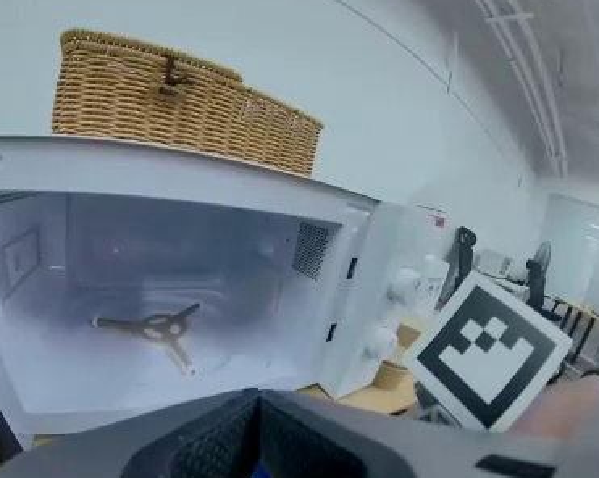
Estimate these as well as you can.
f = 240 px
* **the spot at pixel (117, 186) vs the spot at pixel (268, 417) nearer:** The spot at pixel (268, 417).
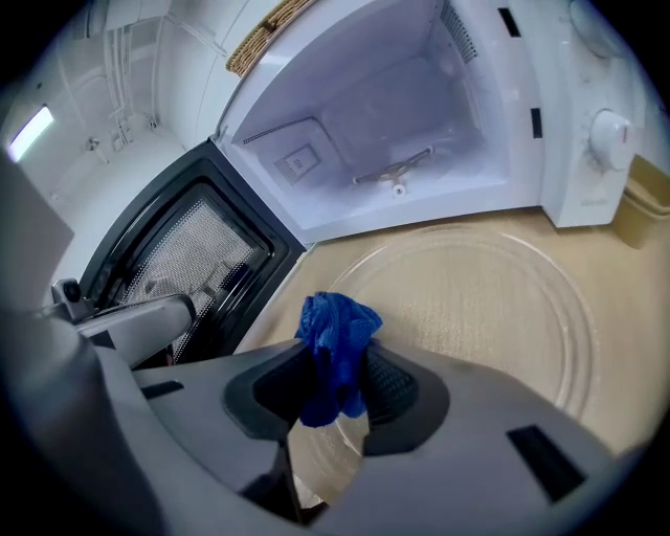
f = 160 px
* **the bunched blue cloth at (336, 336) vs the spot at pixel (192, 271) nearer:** The bunched blue cloth at (336, 336).
